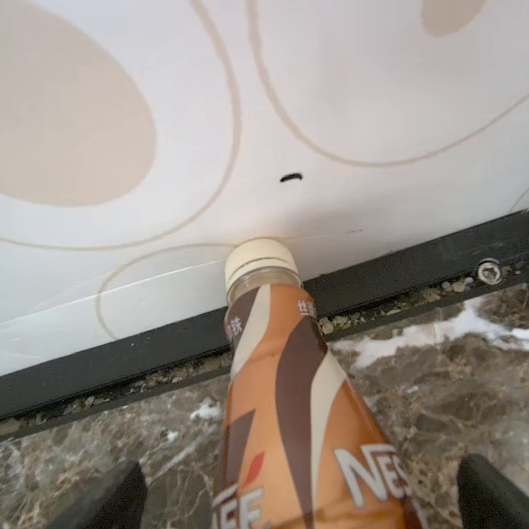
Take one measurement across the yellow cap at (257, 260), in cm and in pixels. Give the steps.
Physical size ~ 2.8 cm
Opposite edges: (224, 269), (290, 252)
Size in pixels = sqrt((290 - 224)**2 + (269 - 252)**2) = 68 px
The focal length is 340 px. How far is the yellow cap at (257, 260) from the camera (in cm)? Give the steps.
Depth = focal length * physical size / size in pixels = 340 * 2.8 / 68 = 14.0 cm
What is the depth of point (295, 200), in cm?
13.1
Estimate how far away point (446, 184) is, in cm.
14.5
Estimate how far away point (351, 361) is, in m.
0.144
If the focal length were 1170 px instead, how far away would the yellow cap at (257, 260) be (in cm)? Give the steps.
Depth = focal length * physical size / size in pixels = 1170 * 2.8 / 68 = 48.2 cm
